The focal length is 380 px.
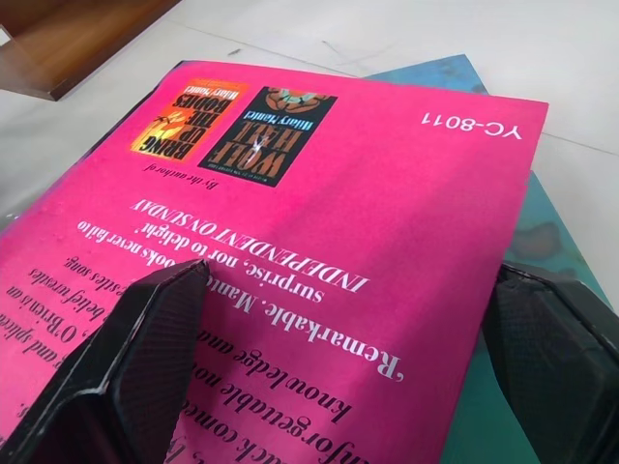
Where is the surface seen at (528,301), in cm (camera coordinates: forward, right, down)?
(7.3, 4.3, 1.4)

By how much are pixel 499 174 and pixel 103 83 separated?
1.106ft

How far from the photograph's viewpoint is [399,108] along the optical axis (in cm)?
12.5

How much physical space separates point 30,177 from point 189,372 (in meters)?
0.252

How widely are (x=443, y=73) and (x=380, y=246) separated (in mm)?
119

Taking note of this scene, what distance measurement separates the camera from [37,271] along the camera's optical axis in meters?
0.122

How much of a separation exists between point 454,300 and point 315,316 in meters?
0.032

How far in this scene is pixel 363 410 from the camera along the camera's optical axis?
0.079 metres

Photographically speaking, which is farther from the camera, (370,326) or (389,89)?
(389,89)

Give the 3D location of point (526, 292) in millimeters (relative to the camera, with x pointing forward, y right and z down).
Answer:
(74, 43, 12)

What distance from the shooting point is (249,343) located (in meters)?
0.093

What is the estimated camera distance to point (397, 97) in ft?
0.420

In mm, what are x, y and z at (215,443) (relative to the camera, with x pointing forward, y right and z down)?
(83, -20, 47)

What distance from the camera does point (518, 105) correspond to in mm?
115

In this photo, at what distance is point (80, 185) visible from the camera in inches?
5.55

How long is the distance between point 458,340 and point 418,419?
0.019 m

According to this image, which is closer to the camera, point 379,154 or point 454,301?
point 454,301

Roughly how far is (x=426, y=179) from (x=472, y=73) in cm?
9.5

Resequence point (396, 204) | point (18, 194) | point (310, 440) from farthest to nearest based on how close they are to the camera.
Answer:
point (18, 194) → point (396, 204) → point (310, 440)

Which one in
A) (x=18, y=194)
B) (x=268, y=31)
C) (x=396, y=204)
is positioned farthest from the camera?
(x=268, y=31)

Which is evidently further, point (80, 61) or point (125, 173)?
point (80, 61)

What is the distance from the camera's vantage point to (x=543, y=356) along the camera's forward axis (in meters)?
0.068

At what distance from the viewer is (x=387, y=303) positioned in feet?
0.295
